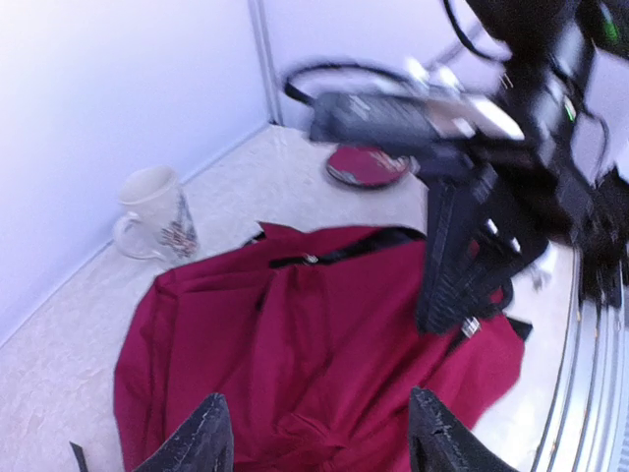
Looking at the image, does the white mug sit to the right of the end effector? no
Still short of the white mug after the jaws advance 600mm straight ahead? no
